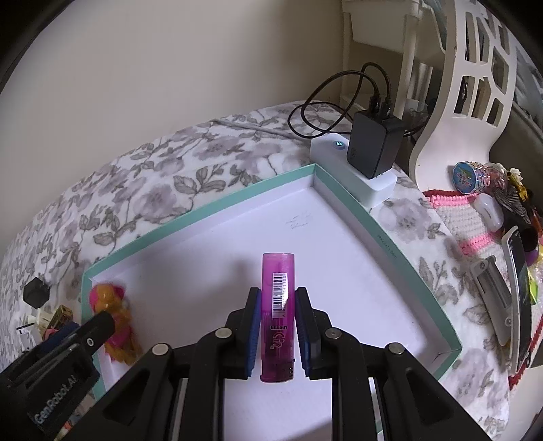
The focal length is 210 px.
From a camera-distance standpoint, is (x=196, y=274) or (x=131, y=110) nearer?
(x=196, y=274)

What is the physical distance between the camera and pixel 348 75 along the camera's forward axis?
0.36 meters

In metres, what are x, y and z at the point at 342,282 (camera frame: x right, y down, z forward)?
(0.057, 0.037, 0.169)

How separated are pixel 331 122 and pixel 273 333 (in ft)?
1.20

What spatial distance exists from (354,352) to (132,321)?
0.20 m

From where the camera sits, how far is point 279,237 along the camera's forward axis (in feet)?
0.65

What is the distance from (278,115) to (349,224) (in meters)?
0.28

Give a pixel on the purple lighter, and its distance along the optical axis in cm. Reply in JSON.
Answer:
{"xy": [277, 305], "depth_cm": 11.0}

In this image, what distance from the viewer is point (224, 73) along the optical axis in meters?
0.32

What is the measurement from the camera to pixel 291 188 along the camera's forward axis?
21.9cm

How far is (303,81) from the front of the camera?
0.38 meters

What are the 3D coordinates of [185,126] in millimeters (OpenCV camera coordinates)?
(-193, -241, 370)

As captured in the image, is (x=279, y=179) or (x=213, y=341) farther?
(x=279, y=179)

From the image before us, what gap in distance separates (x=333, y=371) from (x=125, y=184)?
375 millimetres

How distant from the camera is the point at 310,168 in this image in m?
0.21

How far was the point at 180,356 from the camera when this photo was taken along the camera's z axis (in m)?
0.07

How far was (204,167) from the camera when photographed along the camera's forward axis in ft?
0.89

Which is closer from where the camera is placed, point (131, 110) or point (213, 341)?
point (213, 341)
